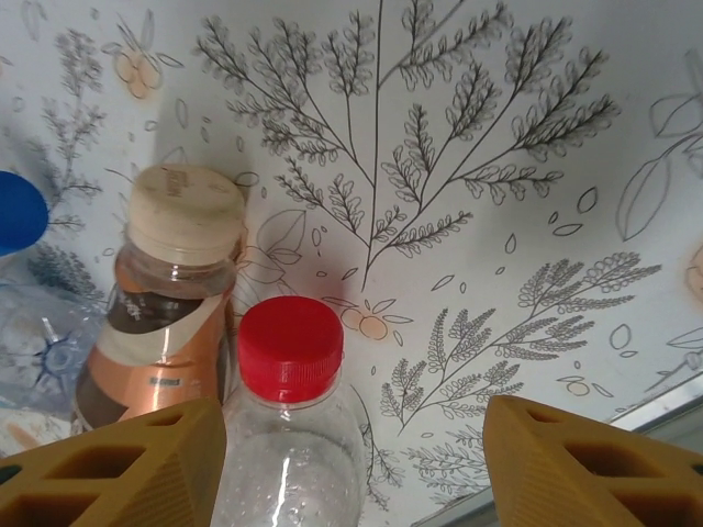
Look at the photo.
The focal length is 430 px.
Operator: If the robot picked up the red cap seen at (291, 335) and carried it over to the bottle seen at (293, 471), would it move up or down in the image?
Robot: down
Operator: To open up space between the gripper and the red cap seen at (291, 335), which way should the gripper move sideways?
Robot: right
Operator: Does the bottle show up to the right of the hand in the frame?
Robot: No.
